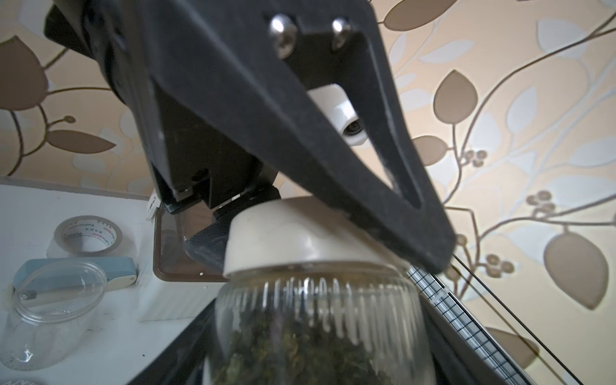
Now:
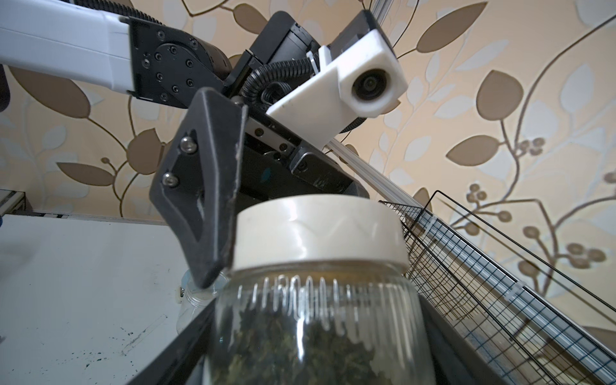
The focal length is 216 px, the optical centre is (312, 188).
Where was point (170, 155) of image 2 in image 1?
moved
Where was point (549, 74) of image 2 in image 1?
[502, 89]
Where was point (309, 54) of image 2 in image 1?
moved
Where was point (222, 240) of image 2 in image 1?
moved
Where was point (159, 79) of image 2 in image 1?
moved
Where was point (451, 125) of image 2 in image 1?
[406, 118]
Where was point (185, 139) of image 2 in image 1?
moved
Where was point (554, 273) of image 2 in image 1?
[472, 279]
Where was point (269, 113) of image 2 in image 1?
moved
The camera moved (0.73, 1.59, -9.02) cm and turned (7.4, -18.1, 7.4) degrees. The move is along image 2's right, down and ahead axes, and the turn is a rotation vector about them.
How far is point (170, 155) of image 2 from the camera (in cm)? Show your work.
In image 1: it moved, so can't triangulate
Estimated depth ≈ 11.0 cm
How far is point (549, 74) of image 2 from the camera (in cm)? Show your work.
In image 1: (502, 89)
Lens distortion: small, but non-square pixels can throw off triangulation
Estimated depth ≈ 36.5 cm
